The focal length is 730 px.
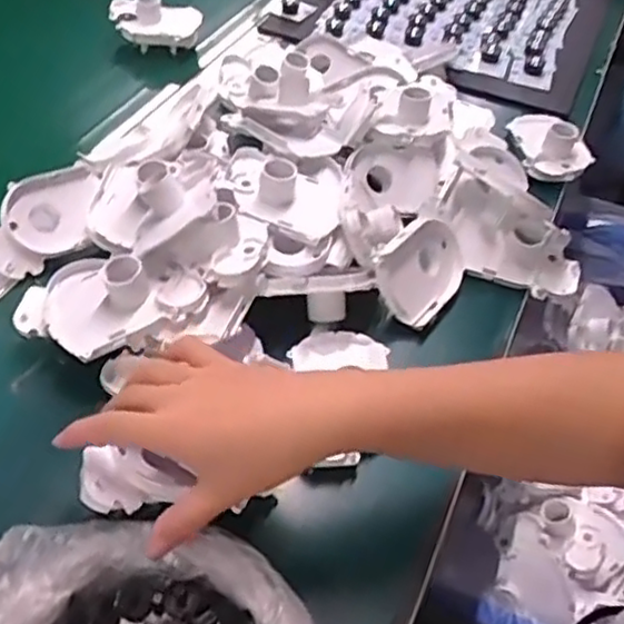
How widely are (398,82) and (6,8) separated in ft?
1.78

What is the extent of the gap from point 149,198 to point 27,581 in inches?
10.07

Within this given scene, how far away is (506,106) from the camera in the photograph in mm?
752

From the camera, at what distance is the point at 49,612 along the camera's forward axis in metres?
0.37

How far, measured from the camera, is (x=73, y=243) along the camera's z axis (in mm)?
549

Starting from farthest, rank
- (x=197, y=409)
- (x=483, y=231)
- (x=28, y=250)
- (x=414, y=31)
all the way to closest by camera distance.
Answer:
(x=414, y=31)
(x=483, y=231)
(x=28, y=250)
(x=197, y=409)

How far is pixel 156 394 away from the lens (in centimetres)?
39.4

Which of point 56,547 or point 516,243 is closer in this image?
point 56,547

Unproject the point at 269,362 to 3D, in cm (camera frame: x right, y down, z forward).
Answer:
(-2.9, 3.3, 48.8)

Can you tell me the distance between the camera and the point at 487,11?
84.6 centimetres

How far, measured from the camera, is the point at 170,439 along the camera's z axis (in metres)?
0.37

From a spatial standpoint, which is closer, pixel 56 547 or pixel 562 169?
pixel 56 547

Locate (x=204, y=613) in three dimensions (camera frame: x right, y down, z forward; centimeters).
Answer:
(-5.6, 15.5, 38.1)

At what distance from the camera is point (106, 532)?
38.9 centimetres

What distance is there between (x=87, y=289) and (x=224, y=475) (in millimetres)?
185

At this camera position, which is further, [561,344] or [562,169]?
[561,344]

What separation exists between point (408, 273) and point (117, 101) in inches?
24.35

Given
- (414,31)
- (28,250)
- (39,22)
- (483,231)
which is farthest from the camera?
(39,22)

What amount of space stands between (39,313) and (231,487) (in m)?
0.19

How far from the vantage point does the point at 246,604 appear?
389 mm

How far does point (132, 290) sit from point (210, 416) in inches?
5.37

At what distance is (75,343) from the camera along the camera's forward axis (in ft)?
1.49

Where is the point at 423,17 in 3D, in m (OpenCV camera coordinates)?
(0.125, -0.336, 0.818)
